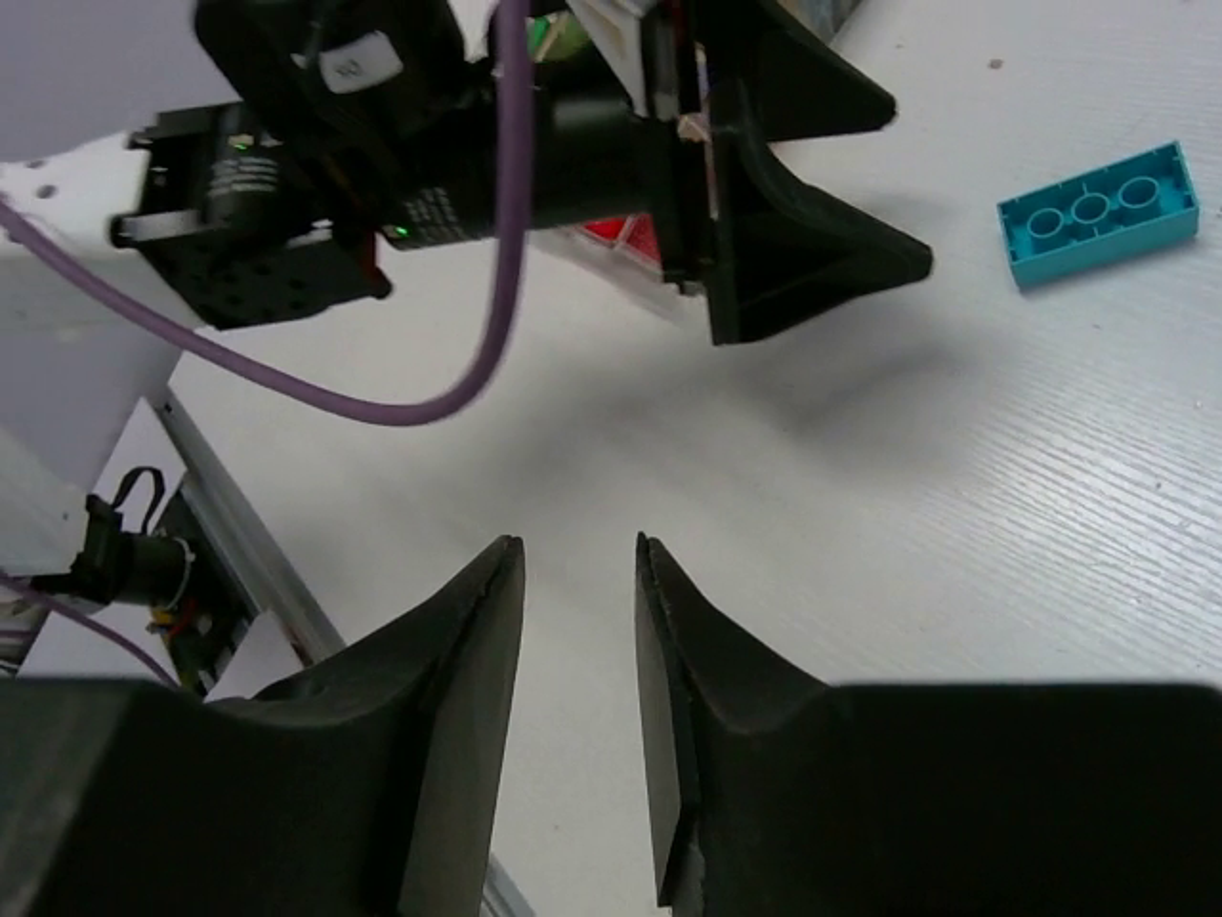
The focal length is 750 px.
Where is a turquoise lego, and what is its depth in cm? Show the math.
Pixel: (1131, 209)
Edges: (1084, 174), (1113, 261)
Size in the image = √((1113 − 1084)² + (261 − 174)²) = 92 px
Real size ≈ 3.7 cm
Distance from the camera = focal length × real size / size in the image = 750 × 3.7 / 92 = 30.2 cm
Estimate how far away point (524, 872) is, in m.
0.392
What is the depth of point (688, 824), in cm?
5.9
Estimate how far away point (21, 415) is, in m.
0.811
